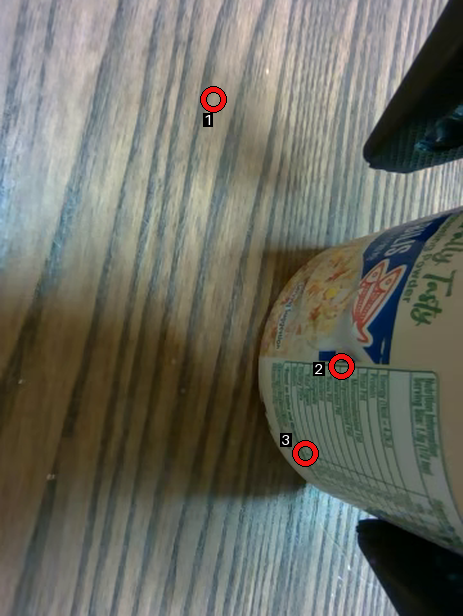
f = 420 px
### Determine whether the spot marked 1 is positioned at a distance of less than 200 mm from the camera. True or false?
true

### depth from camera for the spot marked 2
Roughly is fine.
72 mm

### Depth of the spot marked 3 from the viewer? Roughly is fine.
86 mm

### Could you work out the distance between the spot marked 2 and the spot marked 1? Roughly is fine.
70 mm

